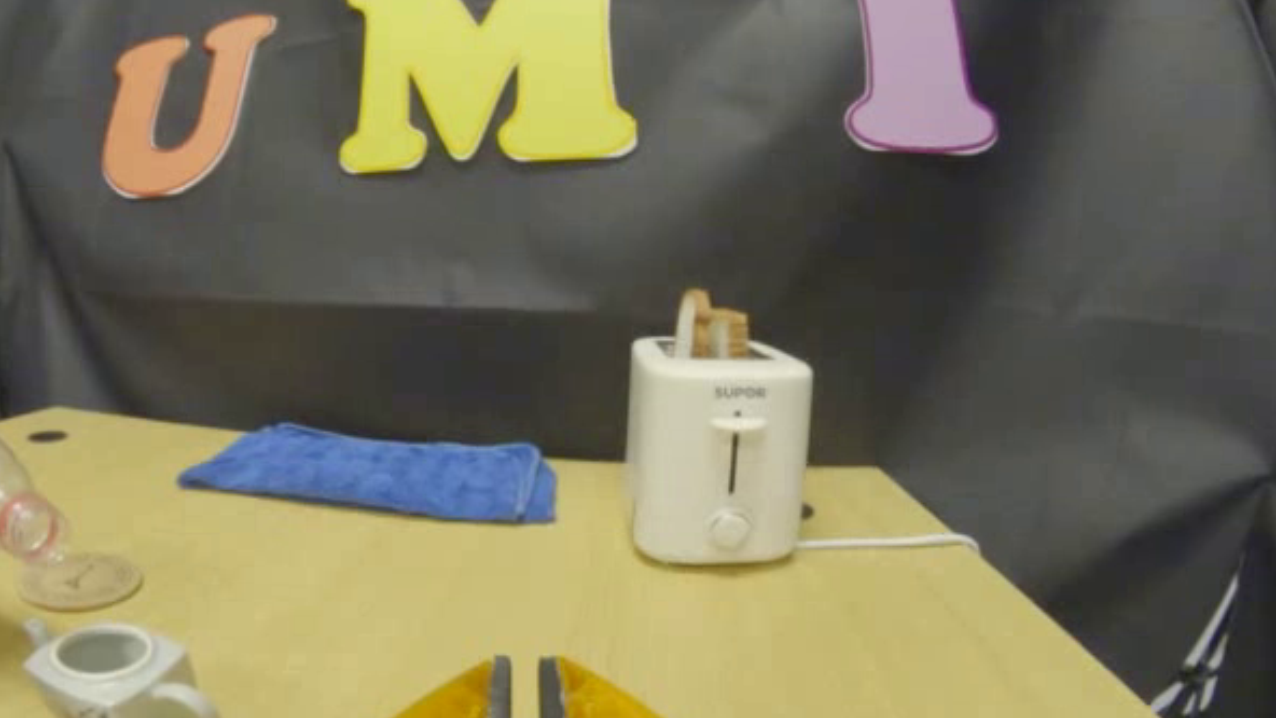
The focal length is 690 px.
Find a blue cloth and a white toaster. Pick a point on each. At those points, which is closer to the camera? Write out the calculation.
Blue cloth: at (304, 464), depth: about 63.4 cm
White toaster: at (716, 410), depth: about 45.1 cm
Comparison: 45.1 < 63.4
Answer: white toaster
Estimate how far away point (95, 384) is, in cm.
92.2
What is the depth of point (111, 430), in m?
0.80
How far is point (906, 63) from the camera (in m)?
0.52
